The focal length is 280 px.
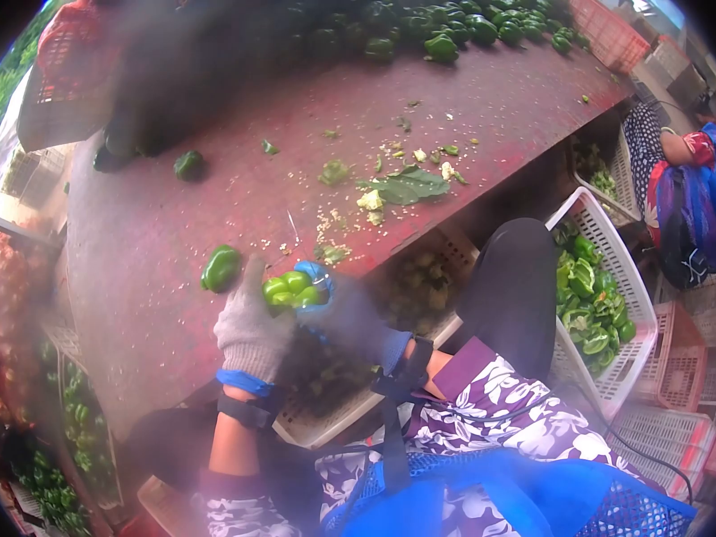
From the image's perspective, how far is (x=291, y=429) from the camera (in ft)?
1.507

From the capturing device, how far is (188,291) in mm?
416

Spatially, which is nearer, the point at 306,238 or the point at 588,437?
the point at 588,437

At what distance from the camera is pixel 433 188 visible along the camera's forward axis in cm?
41.5

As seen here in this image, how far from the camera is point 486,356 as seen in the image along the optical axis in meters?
0.268

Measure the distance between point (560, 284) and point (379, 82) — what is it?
646 millimetres

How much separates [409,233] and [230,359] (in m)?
0.308

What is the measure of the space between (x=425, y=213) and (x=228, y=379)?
1.195ft

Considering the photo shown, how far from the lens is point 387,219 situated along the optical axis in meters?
0.423

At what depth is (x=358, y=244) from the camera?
1.357ft

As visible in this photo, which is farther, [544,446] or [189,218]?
[189,218]

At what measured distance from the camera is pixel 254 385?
278 millimetres

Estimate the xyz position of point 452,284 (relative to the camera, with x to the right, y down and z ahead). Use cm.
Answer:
(21.3, 3.5, 60.0)

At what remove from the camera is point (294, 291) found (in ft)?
1.091

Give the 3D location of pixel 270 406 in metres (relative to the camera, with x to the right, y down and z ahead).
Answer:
(-0.112, 0.174, 0.305)

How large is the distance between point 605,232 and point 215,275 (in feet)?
2.935

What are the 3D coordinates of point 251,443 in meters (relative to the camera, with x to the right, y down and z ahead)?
(-0.128, 0.206, 0.262)

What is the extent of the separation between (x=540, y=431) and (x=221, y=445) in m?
0.357

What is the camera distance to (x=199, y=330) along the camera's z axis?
1.303 ft

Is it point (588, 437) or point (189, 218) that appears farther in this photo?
point (189, 218)

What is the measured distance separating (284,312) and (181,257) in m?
0.270
